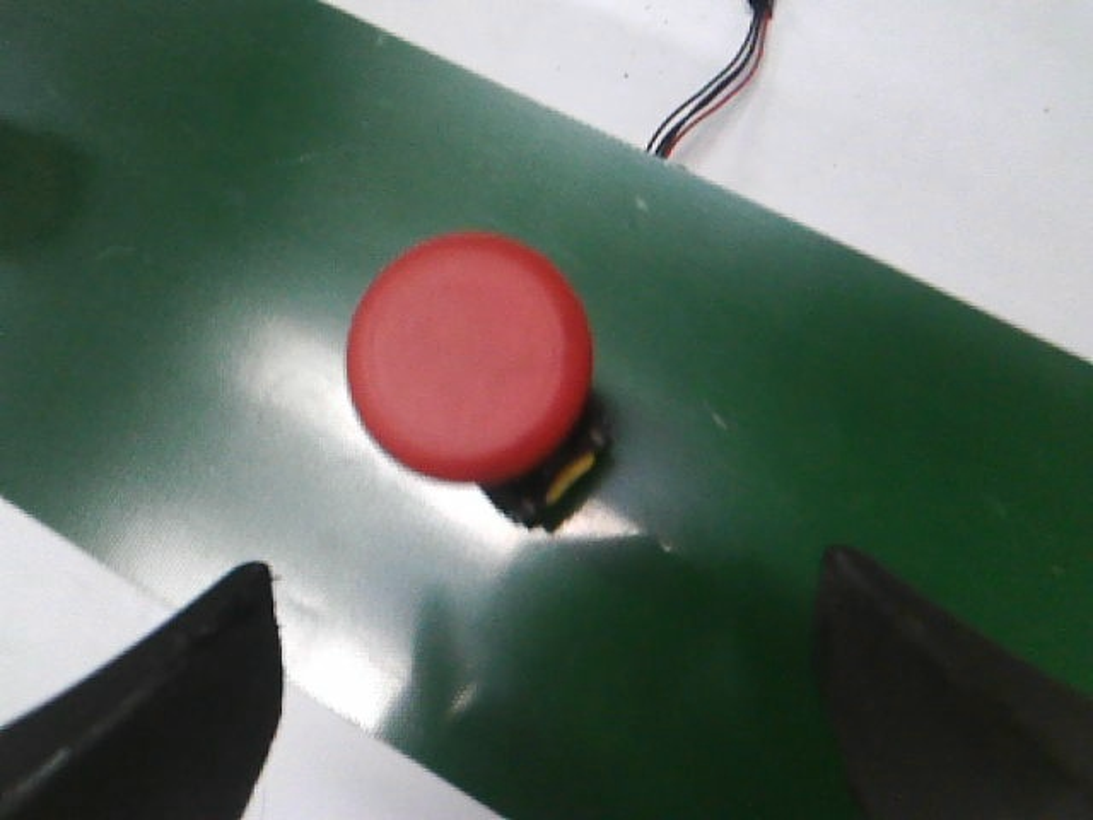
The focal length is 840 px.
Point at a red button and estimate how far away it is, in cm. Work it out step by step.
Position in the image: (468, 359)
Endpoints: (457, 478), (482, 234)
Span in the image = √((482 − 457)² + (478 − 234)²) = 245 px
Actual span ≈ 3.7 cm
Depth = focal length × actual span ÷ span in the image = 840 × 3.7 ÷ 245 = 12.7 cm
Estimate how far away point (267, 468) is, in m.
0.202
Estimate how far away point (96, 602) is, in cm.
27.0
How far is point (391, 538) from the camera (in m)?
0.197
